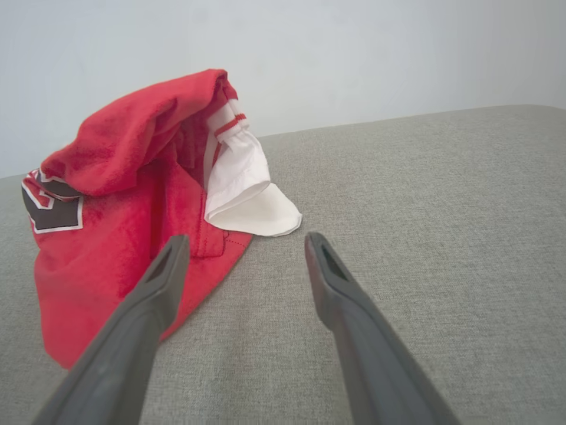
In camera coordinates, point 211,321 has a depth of 6.9 inches.
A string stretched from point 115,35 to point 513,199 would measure 25.4 inches.
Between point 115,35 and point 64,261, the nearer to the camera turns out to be point 64,261.
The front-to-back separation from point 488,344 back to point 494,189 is 3.8 inches.
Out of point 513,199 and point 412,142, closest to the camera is point 513,199.
